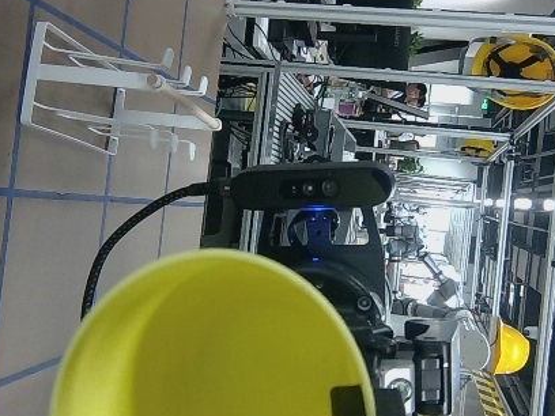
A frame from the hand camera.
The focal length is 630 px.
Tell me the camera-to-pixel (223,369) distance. 7.8 inches
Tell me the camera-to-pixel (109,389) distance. 7.0 inches
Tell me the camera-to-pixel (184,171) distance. 52.5 inches
